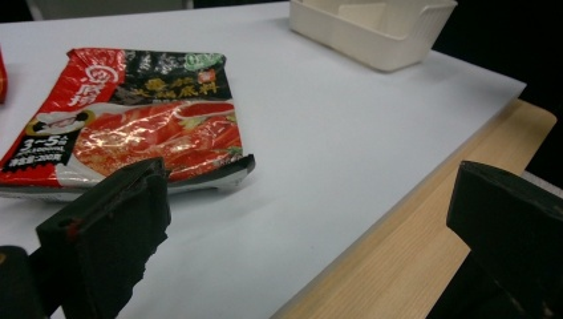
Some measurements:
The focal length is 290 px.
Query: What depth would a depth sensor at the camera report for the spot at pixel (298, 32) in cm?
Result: 50.0 cm
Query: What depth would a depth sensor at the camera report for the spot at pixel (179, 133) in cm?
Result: 20.8 cm
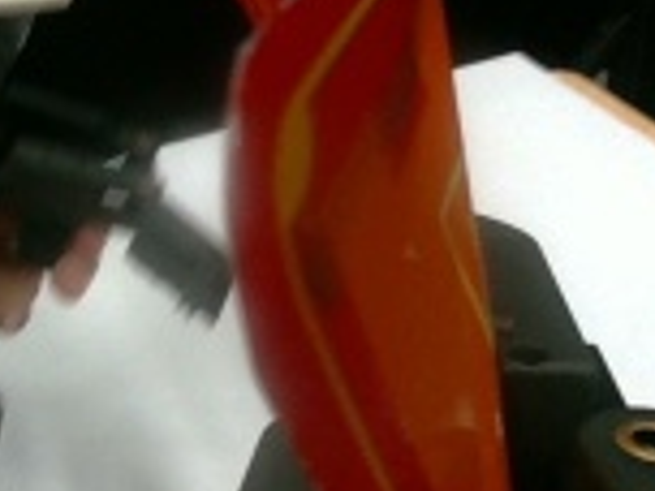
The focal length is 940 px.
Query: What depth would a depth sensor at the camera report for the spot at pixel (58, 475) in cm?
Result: 44.7 cm
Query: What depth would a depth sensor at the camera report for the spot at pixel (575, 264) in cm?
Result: 55.8 cm
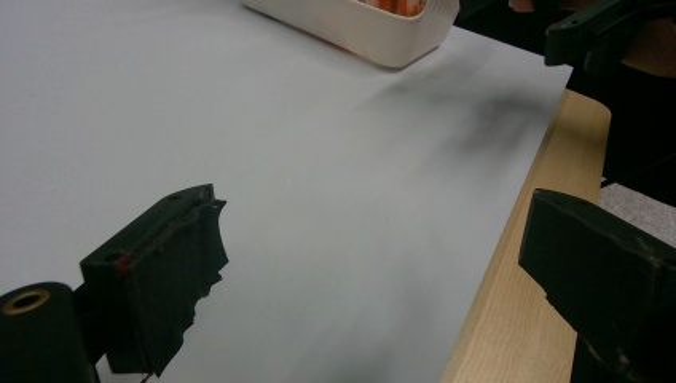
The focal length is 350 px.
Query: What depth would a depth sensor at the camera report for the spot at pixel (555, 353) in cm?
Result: 17.8 cm
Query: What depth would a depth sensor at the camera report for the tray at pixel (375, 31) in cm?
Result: 30.8 cm
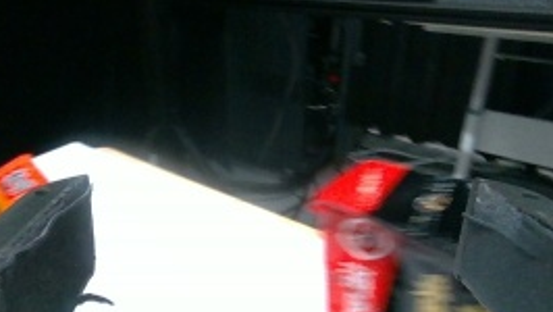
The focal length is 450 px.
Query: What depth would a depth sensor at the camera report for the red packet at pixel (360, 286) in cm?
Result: 24.0 cm
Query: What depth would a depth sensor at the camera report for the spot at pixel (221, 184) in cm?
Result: 180.0 cm
